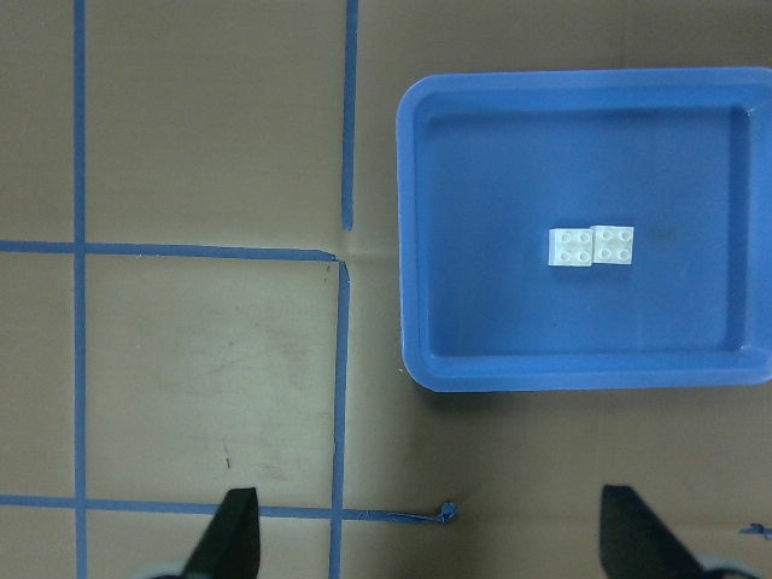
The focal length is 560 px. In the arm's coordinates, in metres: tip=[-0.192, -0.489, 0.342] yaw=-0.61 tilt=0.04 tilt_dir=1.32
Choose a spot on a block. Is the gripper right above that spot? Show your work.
Block: pixel (569, 244)
Going straight down, the gripper lands at: (409, 334)
Gap right in the picture: about 0.138 m
Gap up in the picture: about 0.075 m
Picture right, in the arm's axes = (cos(yaw), sin(yaw)) = (cos(-0.61), sin(-0.61)) = (0.820, -0.573)
Picture up, in the arm's axes = (-sin(yaw), cos(yaw)) = (0.573, 0.820)
Move = gap right * picture right + gap up * picture up = 0.138 * (0.820, -0.573) + 0.075 * (0.573, 0.820) = (0.156, -0.018) m
Goal = tip + move = (-0.192, -0.489) + (0.156, -0.018) = (-0.036, -0.507) m
Length of the move = sqrt(0.156^2 + (-0.018)^2) = 0.157 m
Lined up (within 0.02 m)? 0.157 >= 0.02, so no
